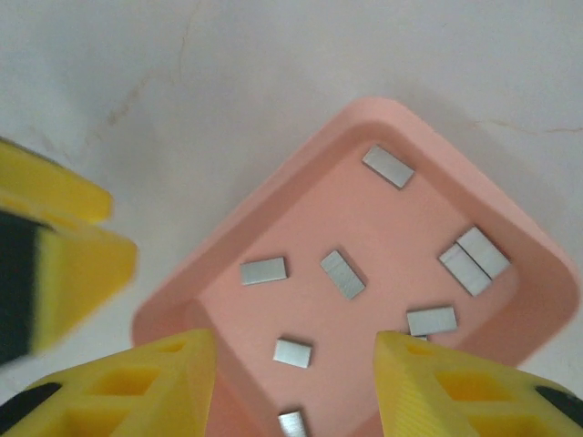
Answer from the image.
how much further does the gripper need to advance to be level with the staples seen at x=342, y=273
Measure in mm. 97 mm
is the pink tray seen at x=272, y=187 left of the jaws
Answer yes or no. yes
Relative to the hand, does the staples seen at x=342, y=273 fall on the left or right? right
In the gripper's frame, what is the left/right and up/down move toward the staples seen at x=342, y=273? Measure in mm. right by 27 mm, down by 45 mm
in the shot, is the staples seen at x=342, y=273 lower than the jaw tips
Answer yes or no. no
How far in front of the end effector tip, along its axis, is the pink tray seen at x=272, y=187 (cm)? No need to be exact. 10 cm
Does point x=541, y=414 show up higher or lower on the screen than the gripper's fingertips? lower
